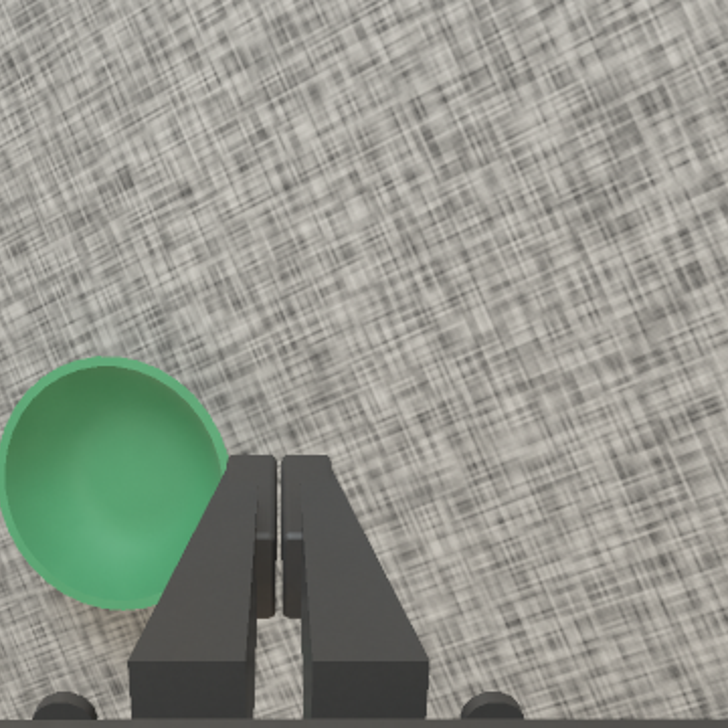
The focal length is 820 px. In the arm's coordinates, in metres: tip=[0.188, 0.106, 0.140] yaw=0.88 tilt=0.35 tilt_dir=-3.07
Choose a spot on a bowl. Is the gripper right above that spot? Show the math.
Bowl: pixel (108, 478)
Spot straight below the gripper: (382, 397)
Error right in the image ≈ -0.089 m
Error up in the image ≈ -0.029 m
Image right, in the arm's axes = (cos(yaw), sin(yaw)) = (cos(0.88), sin(0.88)) = (0.637, 0.771)
Image up, in the arm's axes = (-sin(yaw), cos(yaw)) = (-0.771, 0.637)
Move = error right × image right + error up × image up = -0.089 × (0.637, 0.771) + (-0.029) × (-0.771, 0.637) = (-0.034, -0.087) m
Target = tip + move = (0.188, 0.106) + (-0.034, -0.087) = (0.154, 0.019) m
Length of the move = √((-0.034)² + (-0.087)²) = 0.093 m
Lined up (within 0.02 m)? 0.093 ≥ 0.02, so no
